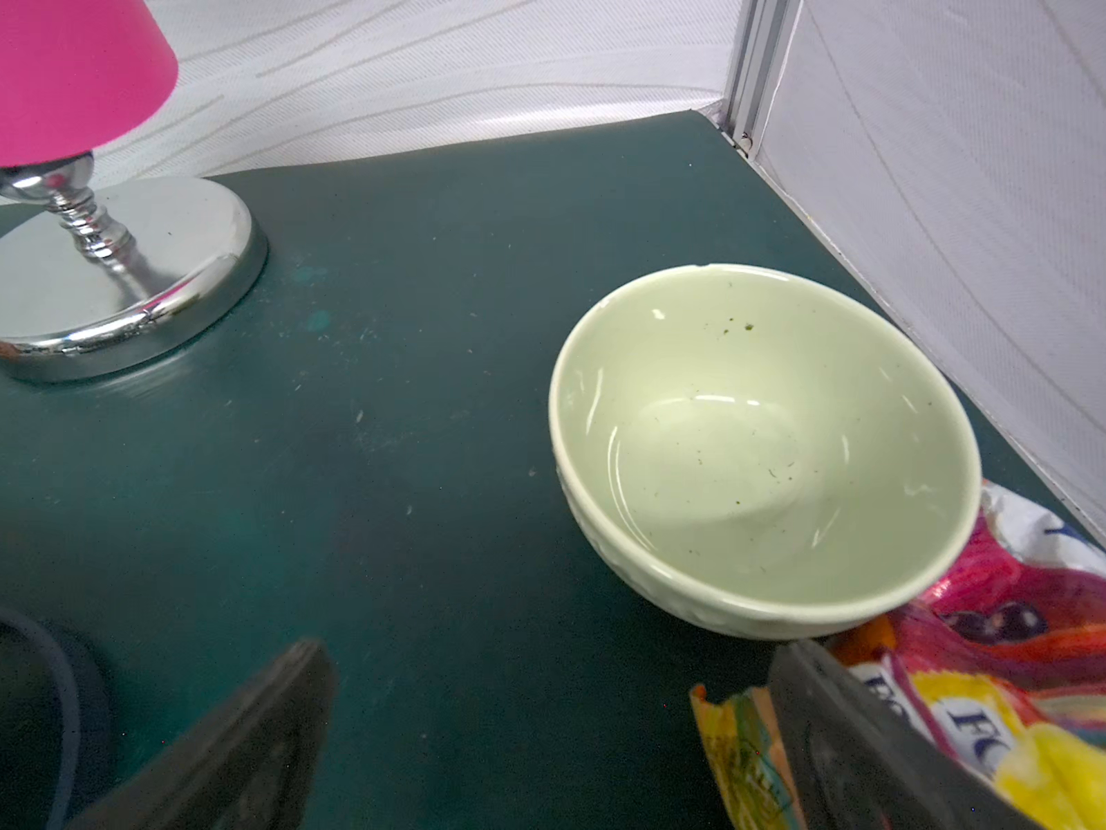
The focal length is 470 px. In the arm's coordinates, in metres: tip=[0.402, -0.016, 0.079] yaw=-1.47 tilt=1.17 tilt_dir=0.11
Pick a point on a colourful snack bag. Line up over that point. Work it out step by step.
Colourful snack bag: pixel (1048, 681)
Spot straight below the gripper: (552, 727)
Offset right in the picture: about 0.105 m
Offset up in the picture: about -0.002 m
Picture right, in the arm's axes = (cos(yaw), sin(yaw)) = (cos(-1.47), sin(-1.47)) = (0.101, -0.995)
Picture up, in the arm's axes = (-sin(yaw), cos(yaw)) = (0.995, 0.101)
Move = offset right * picture right + offset up * picture up = 0.105 * (0.101, -0.995) + (-0.002) * (0.995, 0.101) = (0.009, -0.105) m
New position = tip + move = (0.402, -0.016) + (0.009, -0.105) = (0.411, -0.121) m
Length of the move = sqrt(0.009^2 + (-0.105)^2) = 0.105 m
Lined up to begin with (within 0.02 m)? 0.105 >= 0.02, so no
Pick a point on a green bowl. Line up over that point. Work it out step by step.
Green bowl: pixel (762, 447)
Spot straight below the gripper: (552, 727)
Offset right in the picture: about 0.083 m
Offset up in the picture: about 0.084 m
Picture right, in the arm's axes = (cos(yaw), sin(yaw)) = (cos(-1.47), sin(-1.47)) = (0.101, -0.995)
Picture up, in the arm's axes = (-sin(yaw), cos(yaw)) = (0.995, 0.101)
Move = offset right * picture right + offset up * picture up = 0.083 * (0.101, -0.995) + 0.084 * (0.995, 0.101) = (0.092, -0.074) m
New position = tip + move = (0.402, -0.016) + (0.092, -0.074) = (0.494, -0.090) m
Length of the move = sqrt(0.092^2 + (-0.074)^2) = 0.118 m
Lined up to begin with (within 0.02 m)? 0.118 >= 0.02, so no
